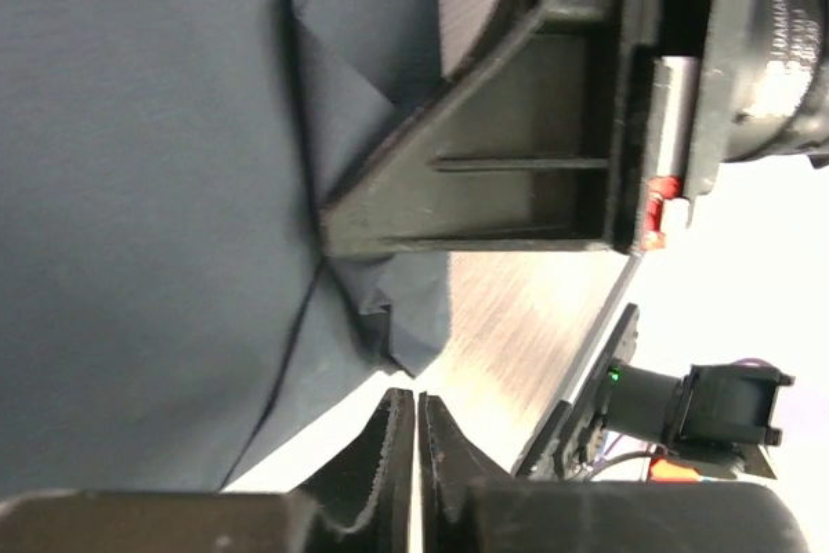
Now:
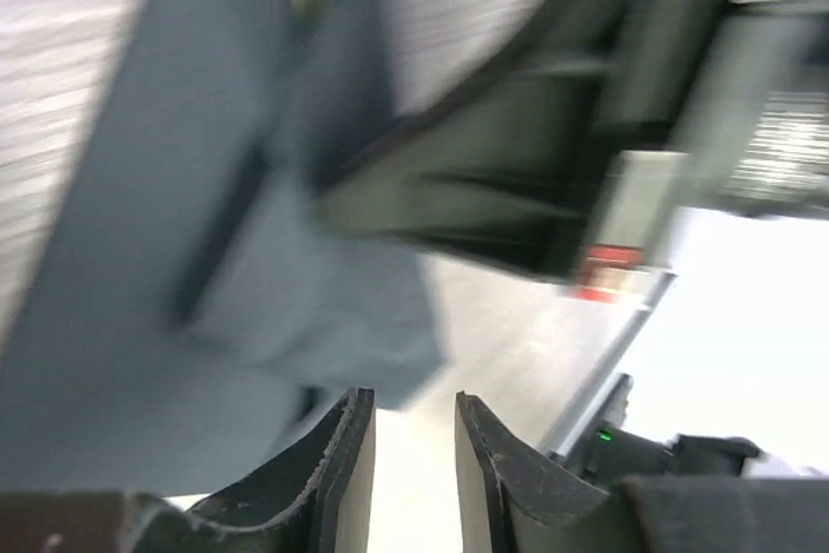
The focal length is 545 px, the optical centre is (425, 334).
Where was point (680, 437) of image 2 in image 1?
[693, 368]
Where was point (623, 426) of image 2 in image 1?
[632, 360]
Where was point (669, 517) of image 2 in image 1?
on the gripper
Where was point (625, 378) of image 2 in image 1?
[633, 308]
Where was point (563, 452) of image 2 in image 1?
[571, 399]
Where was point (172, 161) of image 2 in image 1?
[2, 201]
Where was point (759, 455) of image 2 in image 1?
[781, 386]
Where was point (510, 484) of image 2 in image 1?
on the gripper
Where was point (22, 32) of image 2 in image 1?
out of view
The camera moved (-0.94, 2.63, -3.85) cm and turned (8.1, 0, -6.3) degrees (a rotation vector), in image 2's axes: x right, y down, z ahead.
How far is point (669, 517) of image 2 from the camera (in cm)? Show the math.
Same point in image 1: it moves with the camera, so can't triangulate
Depth by eye: about 3.3 cm
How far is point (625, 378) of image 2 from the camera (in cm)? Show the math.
Same point in image 1: (633, 308)
Lens distortion: small
Corrected for the turn = (633, 308) rotated by (-8.1, 0, 6.3) degrees = (632, 408)
Disparity in y = 408 - 378 = 30 px
Pixels from centre = 408 - 334 = 74 px
Depth = (focal length * move down - pixels from centre * move ahead) / disparity = (545 * 2.63 - 74 * (-3.85)) / 30 = (1433.35 - (-284.9)) / 30 = 1718.25 / 30 = 57.3 cm
